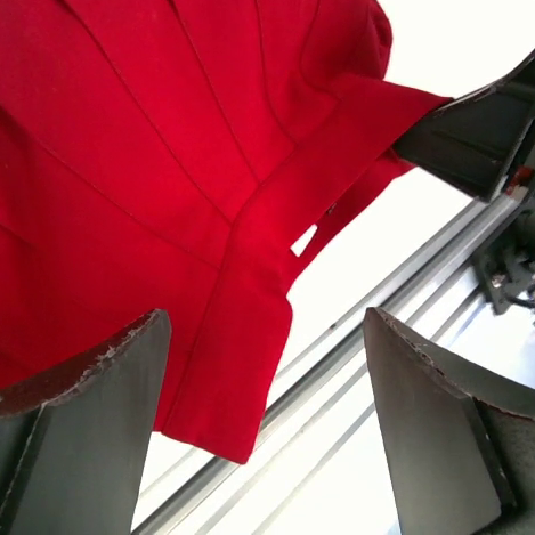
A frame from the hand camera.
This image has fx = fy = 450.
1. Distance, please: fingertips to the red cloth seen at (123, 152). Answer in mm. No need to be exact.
129mm
